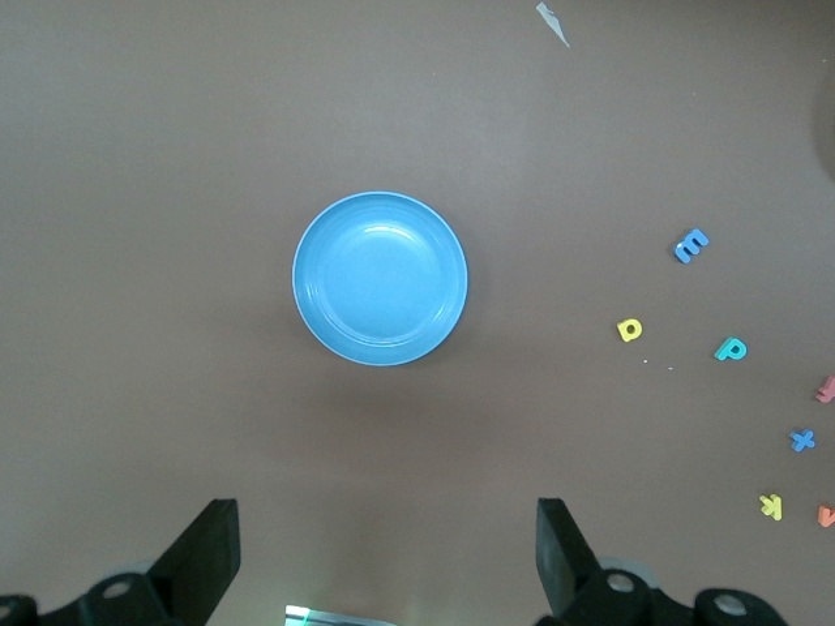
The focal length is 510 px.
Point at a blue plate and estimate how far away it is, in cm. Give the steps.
Position in the image: (379, 266)
Endpoints: (318, 216), (441, 340)
Size in the image = sqrt((441 - 318)^2 + (340 - 216)^2) = 175 px
True size: about 19.6 cm
Distance = focal length * true size / size in the image = 510 * 19.6 / 175 = 57.1 cm
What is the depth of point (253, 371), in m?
0.62
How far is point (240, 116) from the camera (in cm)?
55.9
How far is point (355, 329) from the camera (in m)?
0.59
